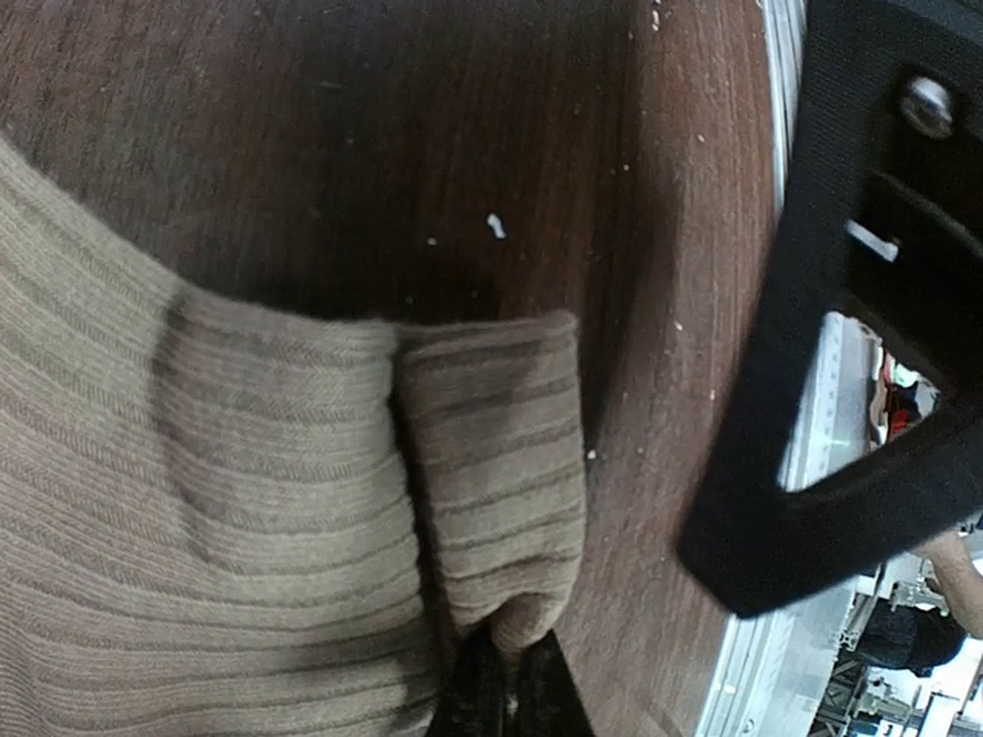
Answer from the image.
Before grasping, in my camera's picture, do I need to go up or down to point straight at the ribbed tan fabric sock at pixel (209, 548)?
up
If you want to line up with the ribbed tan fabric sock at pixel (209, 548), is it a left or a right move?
left
